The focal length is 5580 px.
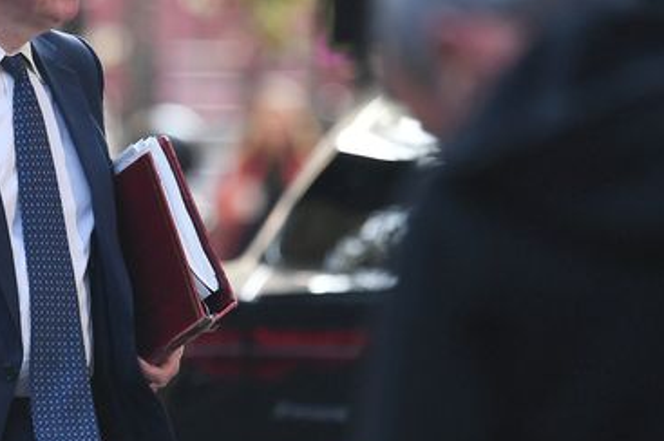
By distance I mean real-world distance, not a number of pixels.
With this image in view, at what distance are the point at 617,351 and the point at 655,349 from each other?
31 millimetres

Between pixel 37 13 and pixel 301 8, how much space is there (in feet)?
183

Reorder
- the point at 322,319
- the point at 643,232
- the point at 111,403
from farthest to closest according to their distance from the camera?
1. the point at 322,319
2. the point at 111,403
3. the point at 643,232

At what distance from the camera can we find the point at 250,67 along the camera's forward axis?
73.6 m

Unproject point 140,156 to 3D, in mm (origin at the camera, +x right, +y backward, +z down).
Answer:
(-294, -8552, -98)

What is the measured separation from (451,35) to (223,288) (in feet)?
13.2

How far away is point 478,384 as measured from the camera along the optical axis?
4.59 meters

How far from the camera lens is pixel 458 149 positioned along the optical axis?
455cm

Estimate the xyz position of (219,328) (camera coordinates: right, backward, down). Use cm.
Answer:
(-22, -1090, 21)

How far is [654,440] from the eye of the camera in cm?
446

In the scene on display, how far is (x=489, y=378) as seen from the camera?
15.1 ft

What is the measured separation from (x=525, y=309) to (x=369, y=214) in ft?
22.8

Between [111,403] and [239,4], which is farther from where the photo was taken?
[239,4]

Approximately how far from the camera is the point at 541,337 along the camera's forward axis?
14.8 feet

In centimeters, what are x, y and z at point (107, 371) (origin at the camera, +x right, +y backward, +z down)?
(-34, -837, 23)

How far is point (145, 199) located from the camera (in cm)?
854

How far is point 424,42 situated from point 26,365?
3469 millimetres

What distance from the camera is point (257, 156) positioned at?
27640mm

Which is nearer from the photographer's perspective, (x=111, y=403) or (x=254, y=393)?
(x=111, y=403)

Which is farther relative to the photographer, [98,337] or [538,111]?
[98,337]

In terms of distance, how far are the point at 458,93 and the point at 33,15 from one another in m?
3.73

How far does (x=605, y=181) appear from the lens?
446 cm

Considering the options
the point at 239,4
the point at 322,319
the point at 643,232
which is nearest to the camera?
the point at 643,232
